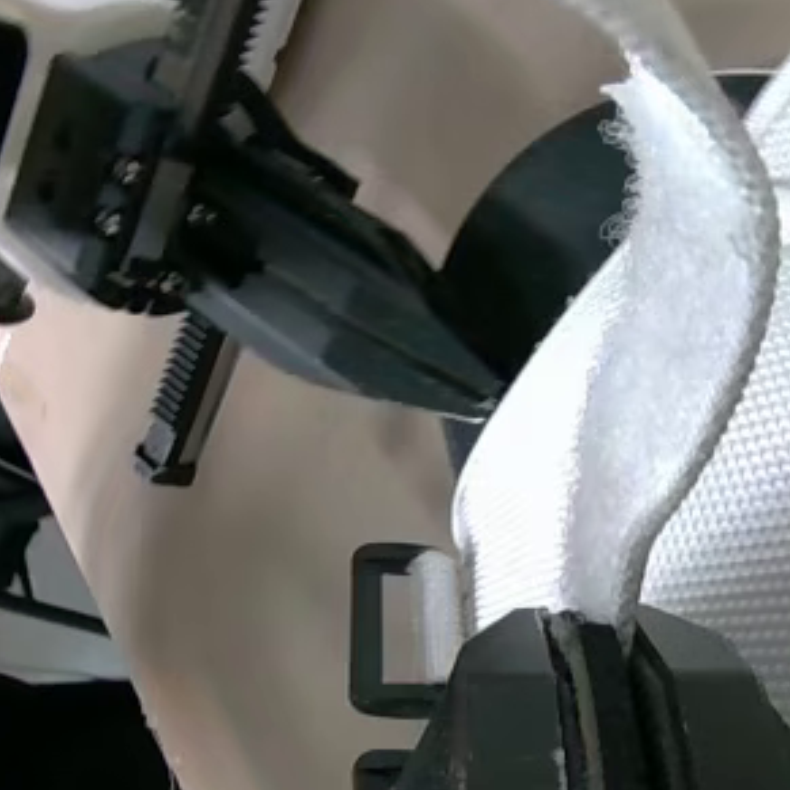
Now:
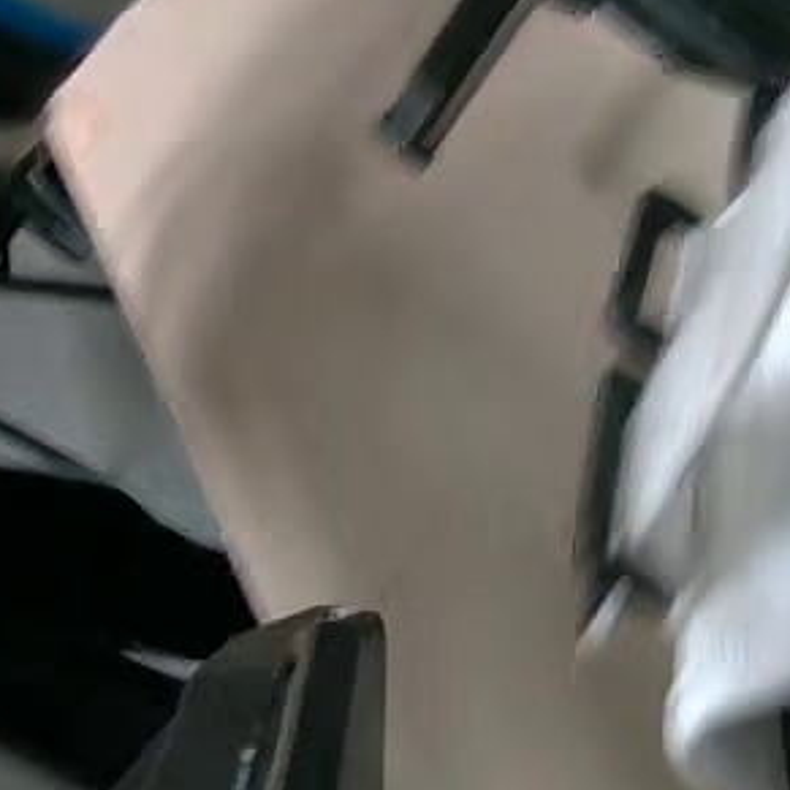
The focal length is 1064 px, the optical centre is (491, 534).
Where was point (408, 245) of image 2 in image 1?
[270, 507]
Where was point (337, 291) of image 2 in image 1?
[227, 556]
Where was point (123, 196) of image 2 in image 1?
[67, 478]
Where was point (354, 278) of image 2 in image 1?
[237, 541]
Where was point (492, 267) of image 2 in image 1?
[331, 523]
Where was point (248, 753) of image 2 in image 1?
on the gripper
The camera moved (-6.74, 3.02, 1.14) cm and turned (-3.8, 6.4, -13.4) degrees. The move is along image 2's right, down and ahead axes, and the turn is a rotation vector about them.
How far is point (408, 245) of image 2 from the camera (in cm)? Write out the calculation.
Match in image 1: (270, 507)
Lens distortion: small
With the camera's turn undone = (270, 507) rotated by (3.8, -6.4, 13.4) degrees = (163, 368)
Parallax in x = 163 - 408 = -245 px
Pixels from centre = 163 - 491 = -328 px
Depth = (focal length × move right - pixels from centre × move ahead) / parallax = (1064 × (-6.74) - (-328) × 1.14) / (-245) = (-7171.36 - (-373.92)) / (-245) = -6797.44 / (-245) = 27.7 cm
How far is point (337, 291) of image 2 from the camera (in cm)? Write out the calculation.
Match in image 1: (227, 556)
Lens distortion: small
With the camera's turn undone = (227, 556) rotated by (3.8, -6.4, 13.4) degrees = (107, 407)
Parallax in x = 107 - 337 = -230 px
Pixels from centre = 107 - 491 = -384 px
Depth = (focal length × move right - pixels from centre × move ahead) / parallax = (1064 × (-6.74) - (-384) × 1.14) / (-230) = (-7171.36 - (-437.76)) / (-230) = -6733.6 / (-230) = 29.3 cm
